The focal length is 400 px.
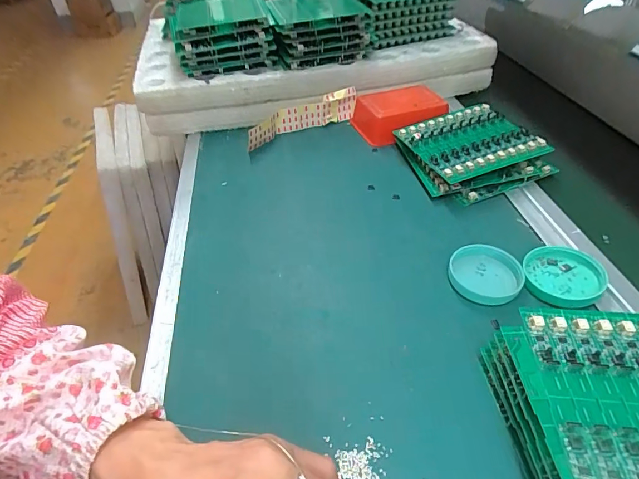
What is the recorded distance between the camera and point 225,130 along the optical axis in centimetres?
61.1

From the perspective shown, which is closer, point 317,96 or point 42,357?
point 42,357

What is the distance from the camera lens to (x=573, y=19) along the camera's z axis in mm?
734

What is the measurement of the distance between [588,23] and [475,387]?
72.4 centimetres

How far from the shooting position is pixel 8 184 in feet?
6.320

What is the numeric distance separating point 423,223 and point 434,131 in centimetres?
15.2

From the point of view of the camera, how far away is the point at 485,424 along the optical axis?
0.931ft

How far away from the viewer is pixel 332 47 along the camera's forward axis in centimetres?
59.8

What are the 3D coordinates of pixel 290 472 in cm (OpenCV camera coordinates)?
(-1.5, 11.9, 20.5)

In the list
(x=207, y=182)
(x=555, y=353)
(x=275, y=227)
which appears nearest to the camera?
(x=555, y=353)

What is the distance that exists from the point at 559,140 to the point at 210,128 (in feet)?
1.749

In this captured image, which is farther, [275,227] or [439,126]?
[439,126]

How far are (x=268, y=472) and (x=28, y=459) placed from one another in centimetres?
14.5

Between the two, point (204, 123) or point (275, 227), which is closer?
point (275, 227)

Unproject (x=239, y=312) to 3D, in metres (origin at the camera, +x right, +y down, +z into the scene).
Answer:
(-0.072, 0.066, 0.359)

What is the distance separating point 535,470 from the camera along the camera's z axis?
23.9cm

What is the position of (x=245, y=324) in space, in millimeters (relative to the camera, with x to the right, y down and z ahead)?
(-64, 74, 349)

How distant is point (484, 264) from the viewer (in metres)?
0.388

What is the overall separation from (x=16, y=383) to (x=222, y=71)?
474 millimetres

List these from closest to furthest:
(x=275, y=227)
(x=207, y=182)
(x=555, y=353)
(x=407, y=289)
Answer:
1. (x=555, y=353)
2. (x=407, y=289)
3. (x=275, y=227)
4. (x=207, y=182)

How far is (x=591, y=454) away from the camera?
21.4cm

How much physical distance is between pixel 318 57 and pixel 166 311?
0.428m

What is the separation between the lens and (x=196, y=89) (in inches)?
22.32
